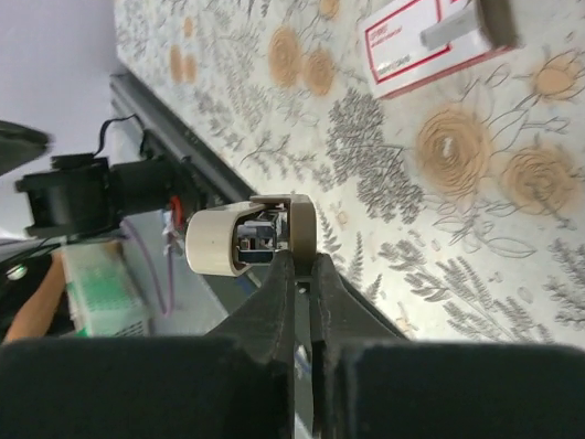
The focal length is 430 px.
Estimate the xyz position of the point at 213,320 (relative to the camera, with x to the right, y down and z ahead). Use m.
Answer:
(-0.091, 0.117, 0.507)

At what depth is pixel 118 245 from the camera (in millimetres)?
942

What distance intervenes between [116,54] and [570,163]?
28.78 inches

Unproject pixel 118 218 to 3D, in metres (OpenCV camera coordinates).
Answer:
(-0.194, -0.001, 0.488)

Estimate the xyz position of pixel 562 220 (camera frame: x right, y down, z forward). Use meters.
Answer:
(0.102, 0.000, 0.158)

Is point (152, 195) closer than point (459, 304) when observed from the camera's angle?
No

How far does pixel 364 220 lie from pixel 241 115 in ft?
0.53

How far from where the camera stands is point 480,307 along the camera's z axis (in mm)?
197

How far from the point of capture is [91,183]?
449 mm

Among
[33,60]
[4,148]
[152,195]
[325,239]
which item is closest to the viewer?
[4,148]

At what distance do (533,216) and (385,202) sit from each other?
82mm

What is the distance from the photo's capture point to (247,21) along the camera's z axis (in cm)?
32.1

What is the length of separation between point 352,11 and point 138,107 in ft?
1.48

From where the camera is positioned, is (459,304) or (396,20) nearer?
(396,20)

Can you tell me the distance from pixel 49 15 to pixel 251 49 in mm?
487

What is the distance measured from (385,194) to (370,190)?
0.01 meters

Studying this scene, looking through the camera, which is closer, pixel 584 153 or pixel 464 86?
pixel 584 153

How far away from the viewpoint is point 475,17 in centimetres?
15.3

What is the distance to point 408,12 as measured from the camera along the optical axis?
0.18m

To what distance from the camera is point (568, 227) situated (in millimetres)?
157

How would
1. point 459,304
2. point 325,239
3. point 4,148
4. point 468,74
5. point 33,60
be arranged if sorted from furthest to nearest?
point 33,60 > point 325,239 > point 459,304 > point 468,74 > point 4,148

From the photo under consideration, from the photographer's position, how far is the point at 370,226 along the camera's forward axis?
25.1cm

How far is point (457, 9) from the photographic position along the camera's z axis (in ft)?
0.52
